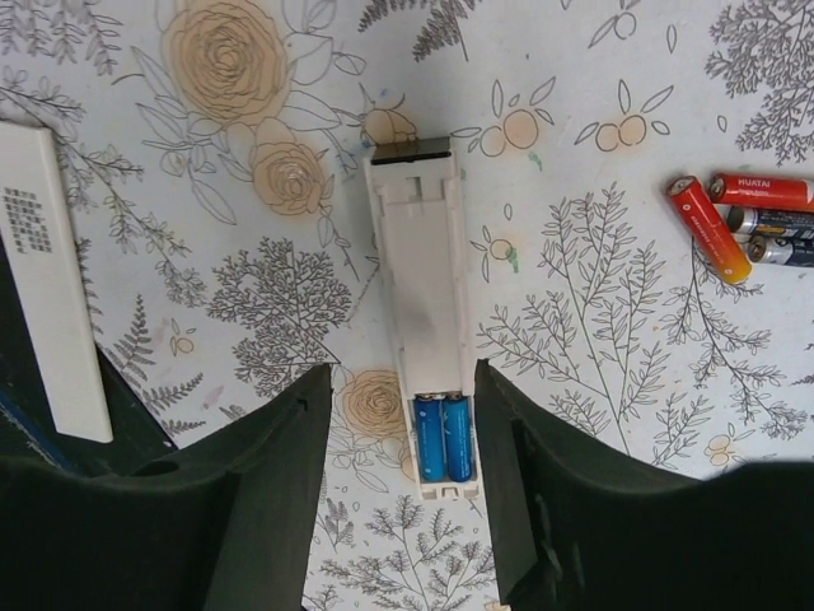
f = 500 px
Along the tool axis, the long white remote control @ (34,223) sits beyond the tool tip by 6.7 centimeters.
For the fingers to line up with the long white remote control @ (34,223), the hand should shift 14.4 centimeters to the left.
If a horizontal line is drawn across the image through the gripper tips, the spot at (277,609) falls below it.
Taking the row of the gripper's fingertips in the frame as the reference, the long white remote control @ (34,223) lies above it.
